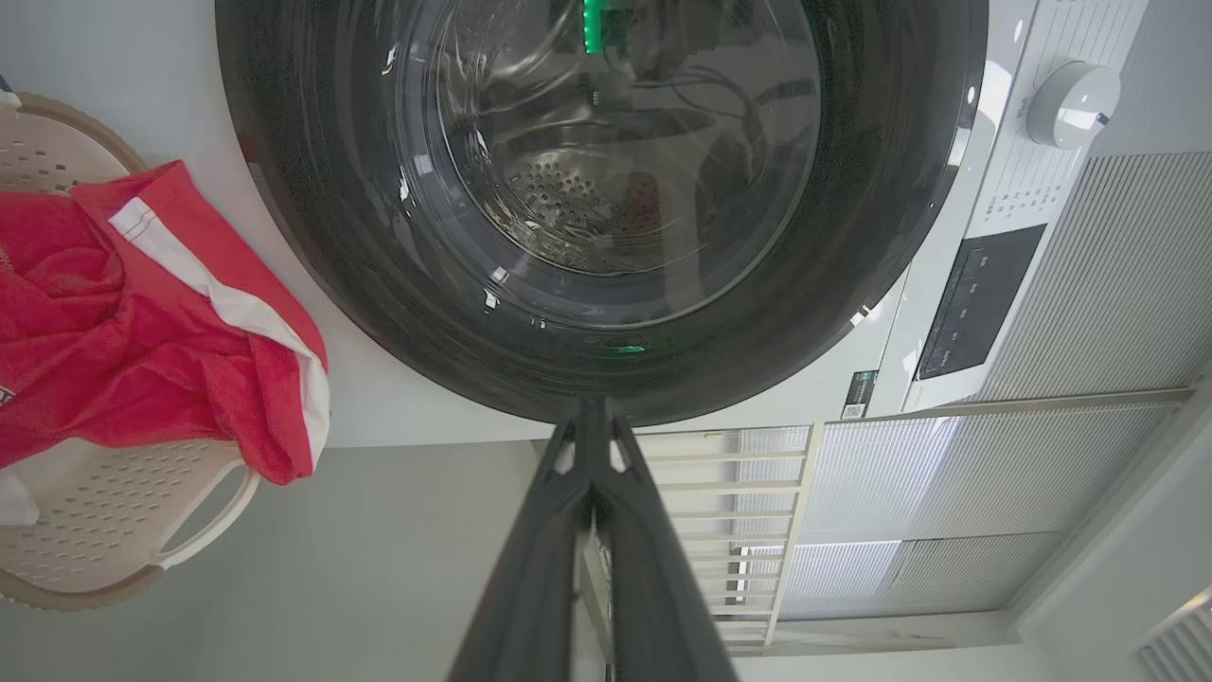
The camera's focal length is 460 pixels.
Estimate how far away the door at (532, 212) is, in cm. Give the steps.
True size ≈ 48.7 cm
Edge pixels: (272, 212), (939, 212)
Size in the image = 939 - 272 = 667 px
Distance = focal length * true size / size in the image = 460 * 48.7 / 667 = 33.6 cm
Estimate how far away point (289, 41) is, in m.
0.27
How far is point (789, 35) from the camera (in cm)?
30.0
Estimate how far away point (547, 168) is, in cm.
39.1
